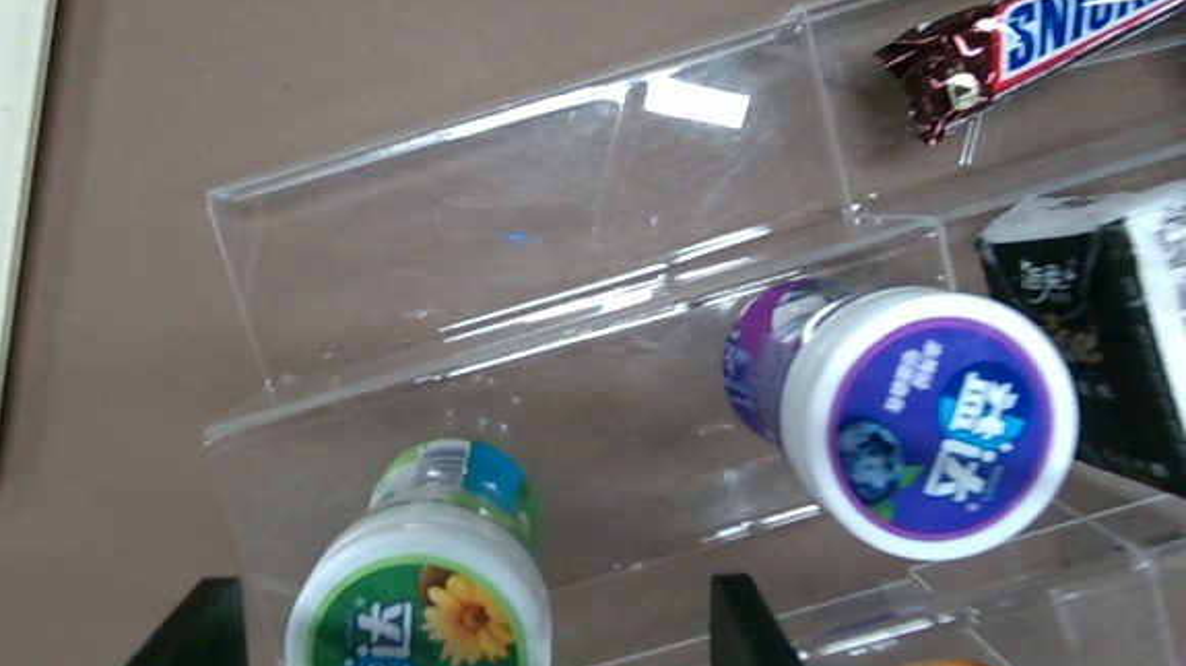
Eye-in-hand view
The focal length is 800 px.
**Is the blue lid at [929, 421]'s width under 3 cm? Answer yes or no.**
no

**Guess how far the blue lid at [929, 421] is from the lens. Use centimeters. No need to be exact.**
16 cm

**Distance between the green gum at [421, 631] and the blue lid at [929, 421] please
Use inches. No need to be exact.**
4 in

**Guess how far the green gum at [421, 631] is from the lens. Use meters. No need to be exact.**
0.16 m

